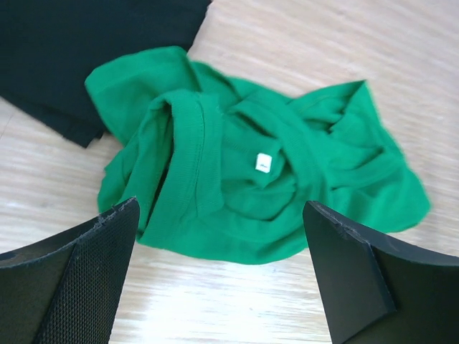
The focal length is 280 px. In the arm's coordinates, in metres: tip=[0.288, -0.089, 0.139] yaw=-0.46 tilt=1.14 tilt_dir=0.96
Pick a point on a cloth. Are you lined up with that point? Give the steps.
Cloth: pixel (193, 127)
Spot straight below the gripper: (191, 219)
Gap right in the picture ≈ -0.008 m
Gap up in the picture ≈ 0.065 m
Picture right, in the arm's axes = (cos(yaw), sin(yaw)) = (cos(-0.46), sin(-0.46)) = (0.896, -0.444)
Picture up, in the arm's axes = (-sin(yaw), cos(yaw)) = (0.444, 0.896)
Move = gap right × picture right + gap up × picture up = -0.008 × (0.896, -0.444) + 0.065 × (0.444, 0.896) = (0.022, 0.062) m
Target = tip + move = (0.288, -0.089) + (0.022, 0.062) = (0.310, -0.027) m
Distance to move = √(0.022² + 0.062²) = 0.066 m
Lined up (within 0.02 m)? 0.066 ≥ 0.02, so no
